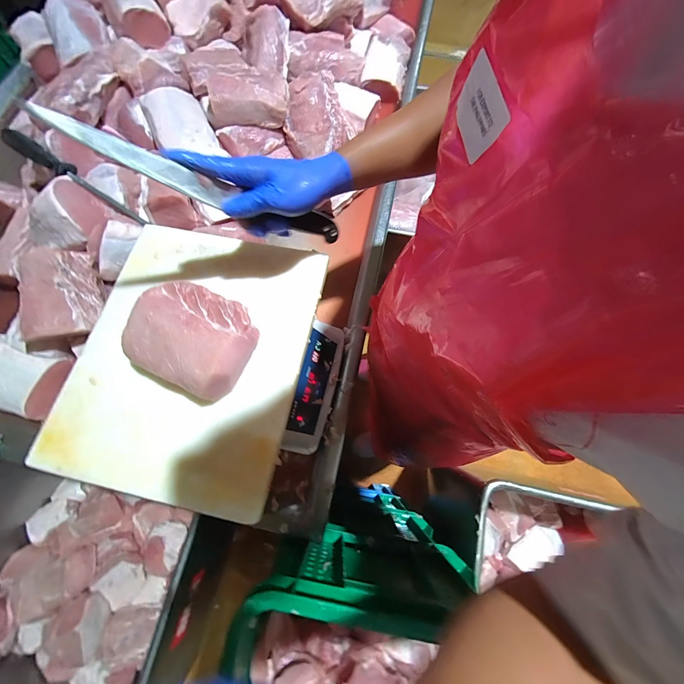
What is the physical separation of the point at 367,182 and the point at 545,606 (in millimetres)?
449

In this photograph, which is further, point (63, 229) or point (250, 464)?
point (63, 229)

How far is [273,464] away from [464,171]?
1.182 feet

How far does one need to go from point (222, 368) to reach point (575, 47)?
35.5 centimetres

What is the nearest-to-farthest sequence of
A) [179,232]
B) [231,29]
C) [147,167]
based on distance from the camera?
[147,167]
[179,232]
[231,29]

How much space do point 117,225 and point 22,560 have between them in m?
1.12

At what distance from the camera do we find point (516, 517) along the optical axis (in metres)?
0.84

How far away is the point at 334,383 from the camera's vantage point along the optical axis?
1.712ft

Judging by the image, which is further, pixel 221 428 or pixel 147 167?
pixel 221 428

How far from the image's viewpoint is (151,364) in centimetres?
35.5

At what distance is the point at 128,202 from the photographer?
0.57 m

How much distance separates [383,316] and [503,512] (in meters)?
0.83

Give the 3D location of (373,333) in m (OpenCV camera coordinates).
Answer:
(0.044, -0.013, 0.404)

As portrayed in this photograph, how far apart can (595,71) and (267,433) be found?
39.7cm

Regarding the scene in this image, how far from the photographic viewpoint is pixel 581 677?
0.19 m

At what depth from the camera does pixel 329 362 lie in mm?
520

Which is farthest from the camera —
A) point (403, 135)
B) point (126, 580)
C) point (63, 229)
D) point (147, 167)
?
point (126, 580)

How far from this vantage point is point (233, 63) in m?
0.64

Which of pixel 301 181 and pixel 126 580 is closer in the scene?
pixel 301 181

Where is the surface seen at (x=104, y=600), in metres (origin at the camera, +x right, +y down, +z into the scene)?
(-0.653, 0.711, 0.800)

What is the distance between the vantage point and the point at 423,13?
88.7 centimetres

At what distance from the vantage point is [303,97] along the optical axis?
0.64 m

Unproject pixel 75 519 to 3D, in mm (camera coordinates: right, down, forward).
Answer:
(-843, 563, 919)
